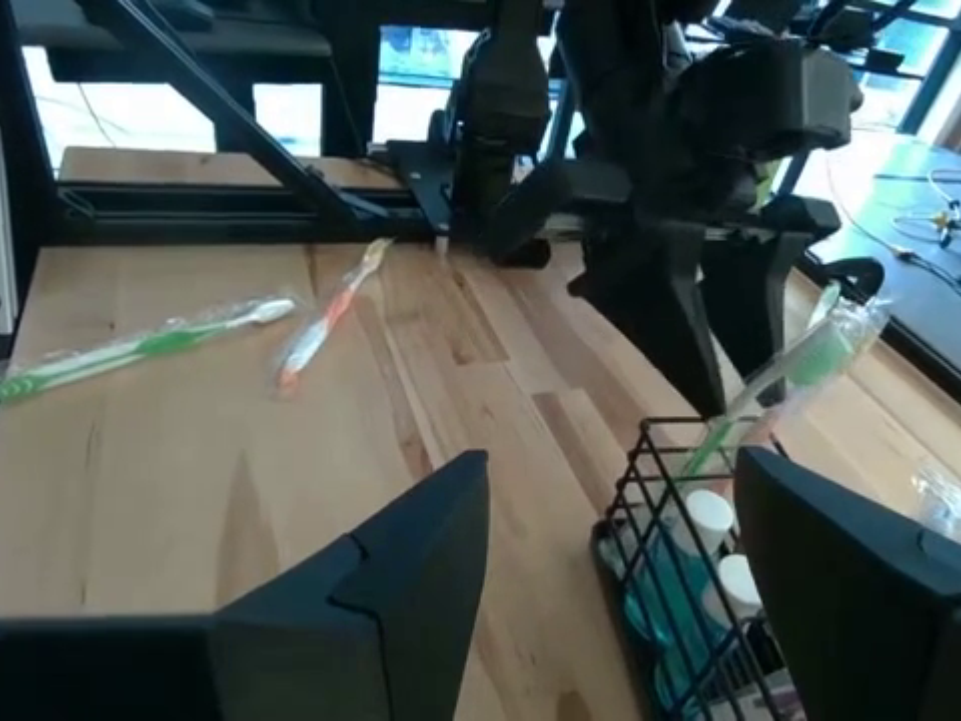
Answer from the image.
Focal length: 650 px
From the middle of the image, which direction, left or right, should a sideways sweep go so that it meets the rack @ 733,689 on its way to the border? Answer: Right.
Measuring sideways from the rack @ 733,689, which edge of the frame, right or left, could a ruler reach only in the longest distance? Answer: Left.
